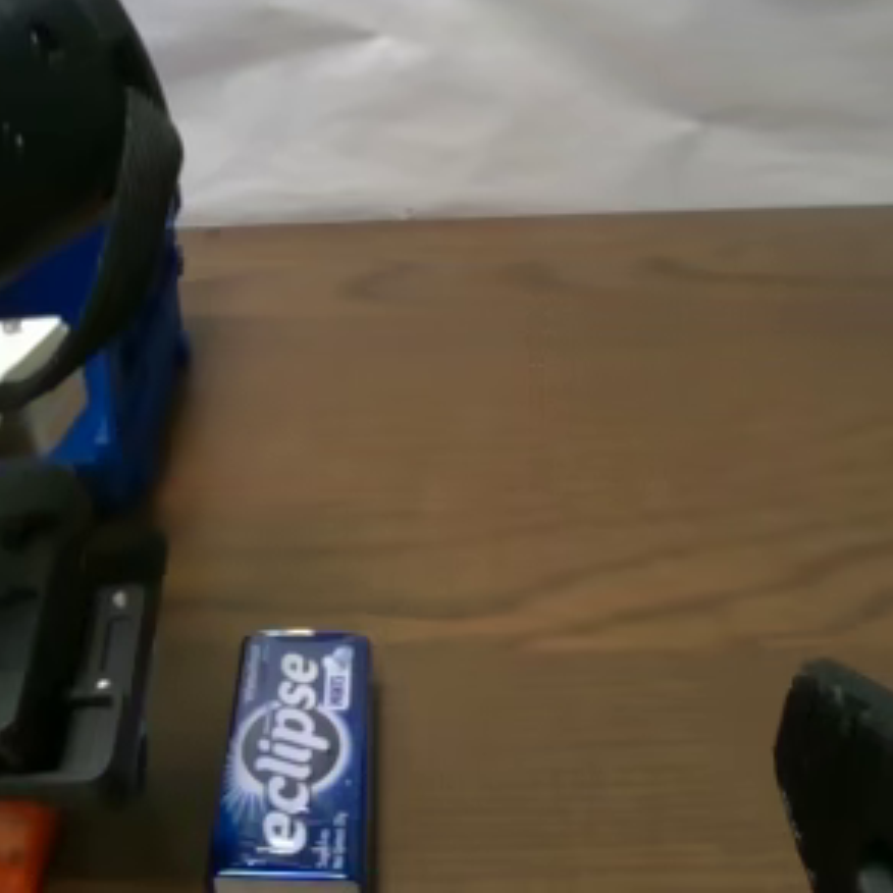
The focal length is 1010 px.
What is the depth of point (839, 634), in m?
0.317
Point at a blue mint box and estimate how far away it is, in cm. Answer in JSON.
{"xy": [295, 818], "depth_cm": 24.5}
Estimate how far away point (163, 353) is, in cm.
42.9
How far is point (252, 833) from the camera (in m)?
0.242
